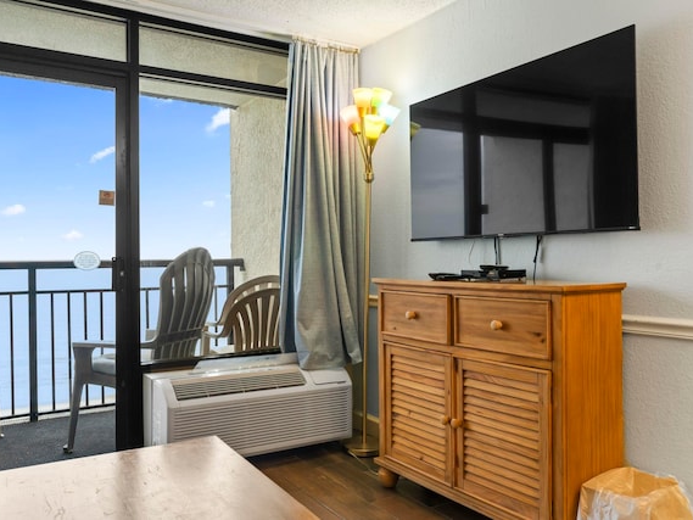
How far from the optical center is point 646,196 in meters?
2.10

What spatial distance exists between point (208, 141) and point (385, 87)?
1.07 meters

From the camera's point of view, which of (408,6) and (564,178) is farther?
(408,6)

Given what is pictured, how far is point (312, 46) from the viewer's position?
133 inches

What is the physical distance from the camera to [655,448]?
206cm

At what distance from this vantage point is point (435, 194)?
2.87 m

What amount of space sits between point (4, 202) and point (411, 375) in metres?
2.02

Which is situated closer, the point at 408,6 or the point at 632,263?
the point at 632,263

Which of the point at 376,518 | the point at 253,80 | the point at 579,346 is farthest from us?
the point at 253,80

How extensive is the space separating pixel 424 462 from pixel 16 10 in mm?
2766

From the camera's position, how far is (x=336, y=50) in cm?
351

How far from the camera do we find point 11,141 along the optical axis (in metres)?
2.73

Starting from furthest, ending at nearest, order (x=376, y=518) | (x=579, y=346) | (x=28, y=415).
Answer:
(x=28, y=415)
(x=376, y=518)
(x=579, y=346)

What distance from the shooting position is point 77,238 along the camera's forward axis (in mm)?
2876

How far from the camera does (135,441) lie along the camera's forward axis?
9.88 feet

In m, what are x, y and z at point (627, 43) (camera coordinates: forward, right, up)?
(2.00, 0.96, 0.74)

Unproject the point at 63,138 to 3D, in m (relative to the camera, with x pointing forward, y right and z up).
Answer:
(2.86, -1.38, 0.59)

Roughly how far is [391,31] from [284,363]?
199 cm

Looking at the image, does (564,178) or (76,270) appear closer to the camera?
(564,178)

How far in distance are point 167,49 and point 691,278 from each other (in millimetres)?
2691

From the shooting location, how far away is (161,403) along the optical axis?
2833 mm

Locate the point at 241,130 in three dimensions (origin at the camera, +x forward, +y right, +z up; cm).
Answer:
(334, -60, 74)

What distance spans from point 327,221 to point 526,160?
4.23 feet
